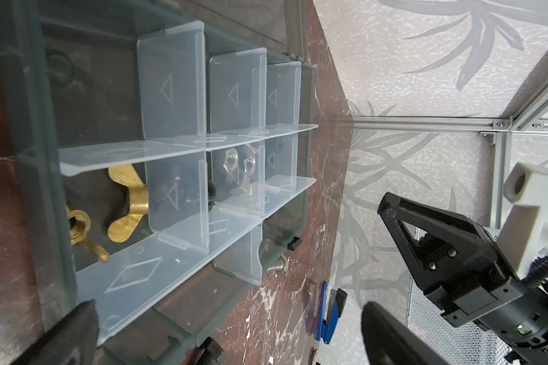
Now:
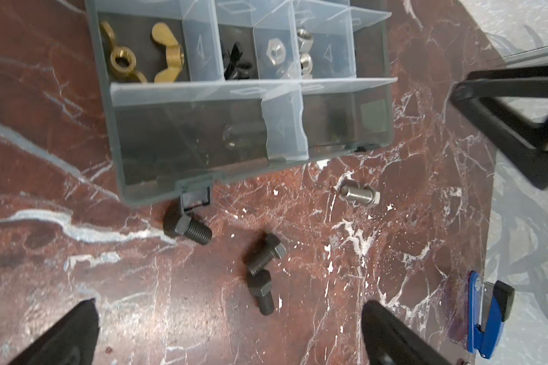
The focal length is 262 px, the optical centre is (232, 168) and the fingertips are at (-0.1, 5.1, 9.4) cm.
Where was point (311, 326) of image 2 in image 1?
out of view
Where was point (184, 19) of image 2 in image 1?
[159, 159]
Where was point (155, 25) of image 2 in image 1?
[115, 162]
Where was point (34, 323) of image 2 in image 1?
out of view
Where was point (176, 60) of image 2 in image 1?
[142, 208]
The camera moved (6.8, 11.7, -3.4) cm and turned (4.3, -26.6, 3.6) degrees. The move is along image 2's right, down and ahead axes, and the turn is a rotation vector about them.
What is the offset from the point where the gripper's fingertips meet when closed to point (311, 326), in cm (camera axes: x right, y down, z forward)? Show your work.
In image 1: out of view, so can't triangulate
Estimated depth ~ 31.1 cm
Right of the camera ~ 9.5 cm
Down from the camera ~ 17.7 cm
Offset = (right, down, depth) - fingertips = (9.5, 17.7, 31.1) - (-0.1, 5.1, 9.4) = (9.6, 12.6, 21.7) cm
Between the fingers? no
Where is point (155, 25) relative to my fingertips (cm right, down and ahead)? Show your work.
In image 1: (115, 162)
Lens distortion: small
Without the rotation = (115, 162) rotated by (-4.3, 26.6, -3.6) degrees = (244, 185)
Parallax in y = 185 - 25 = 160 px
Pixels from centre = 185 - 168 = 17 px
Depth = (focal length * move down - pixels from centre * move ahead) / parallax = (262 * 11.7 - 17 * (-3.4)) / 160 = (3065.4 - (-57.8)) / 160 = 3123.2 / 160 = 19.5 cm
Right of the camera ~ -5.8 cm
Down from the camera ~ -9.9 cm
Offset = (right, down, depth) - fingertips = (-5.8, -9.9, 19.5) - (-0.1, 5.1, 9.4) = (-5.7, -15.0, 10.1) cm
Between the fingers? no
